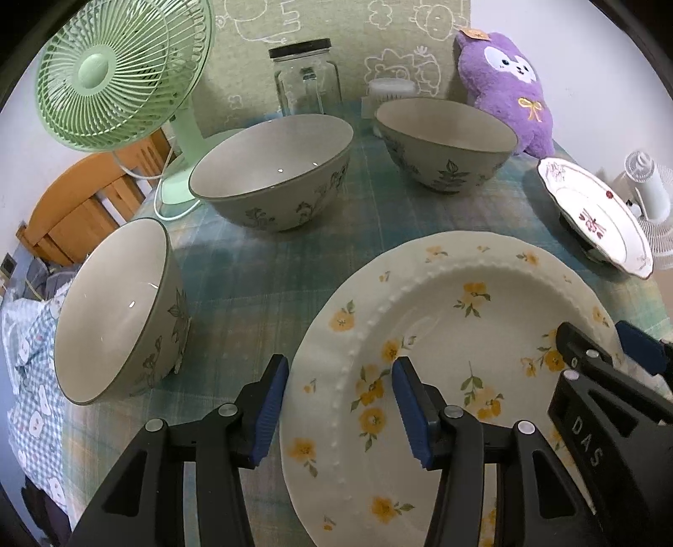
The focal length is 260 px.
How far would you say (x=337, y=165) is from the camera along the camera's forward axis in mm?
146

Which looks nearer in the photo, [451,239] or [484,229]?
[451,239]

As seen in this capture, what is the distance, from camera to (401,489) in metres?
0.092

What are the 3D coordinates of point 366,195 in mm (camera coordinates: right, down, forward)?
(24, -90, 223)

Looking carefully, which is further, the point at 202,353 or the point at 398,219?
the point at 398,219

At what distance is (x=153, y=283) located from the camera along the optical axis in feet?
0.475

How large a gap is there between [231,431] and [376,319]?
81 millimetres

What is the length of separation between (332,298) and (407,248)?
0.051m

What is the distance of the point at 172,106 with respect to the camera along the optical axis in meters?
0.166

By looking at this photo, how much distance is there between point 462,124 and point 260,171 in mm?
202

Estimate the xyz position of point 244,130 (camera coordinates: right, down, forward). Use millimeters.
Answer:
(-87, -148, 190)

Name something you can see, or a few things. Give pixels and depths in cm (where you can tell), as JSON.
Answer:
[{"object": "green fan", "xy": [121, 72]}, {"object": "glass jar", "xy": [306, 76]}, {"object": "blue-green plaid cloth", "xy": [260, 274], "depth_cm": 19.0}]

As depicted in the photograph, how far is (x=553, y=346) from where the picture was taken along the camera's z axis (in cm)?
11.5

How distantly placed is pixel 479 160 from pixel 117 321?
29.0 centimetres

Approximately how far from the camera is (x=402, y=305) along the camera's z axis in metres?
0.128

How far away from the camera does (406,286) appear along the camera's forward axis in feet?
0.422

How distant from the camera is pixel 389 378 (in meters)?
0.123

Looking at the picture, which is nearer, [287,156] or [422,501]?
[422,501]
